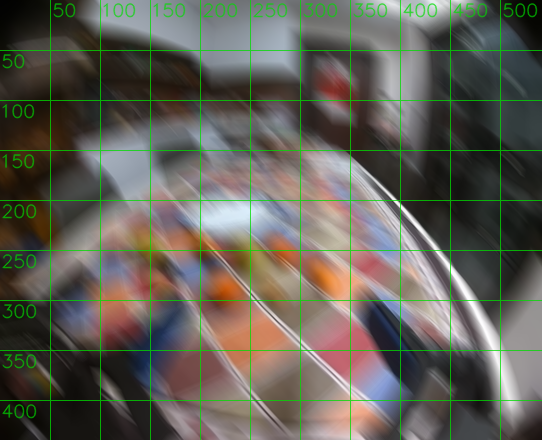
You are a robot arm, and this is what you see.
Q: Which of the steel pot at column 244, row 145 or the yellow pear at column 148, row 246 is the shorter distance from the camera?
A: the yellow pear
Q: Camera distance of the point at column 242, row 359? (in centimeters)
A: 18.7 cm
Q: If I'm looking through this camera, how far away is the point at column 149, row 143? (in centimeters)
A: 116.4 cm
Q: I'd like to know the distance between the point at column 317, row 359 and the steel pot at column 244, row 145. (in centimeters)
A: 96.4 cm
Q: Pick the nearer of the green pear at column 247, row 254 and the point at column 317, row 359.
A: the point at column 317, row 359
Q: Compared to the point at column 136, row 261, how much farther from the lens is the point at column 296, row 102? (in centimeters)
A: 169.9 cm
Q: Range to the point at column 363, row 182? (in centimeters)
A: 76.6 cm
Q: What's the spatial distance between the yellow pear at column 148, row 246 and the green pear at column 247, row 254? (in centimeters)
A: 16.8 cm
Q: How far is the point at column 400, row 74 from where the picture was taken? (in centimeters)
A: 158.7 cm
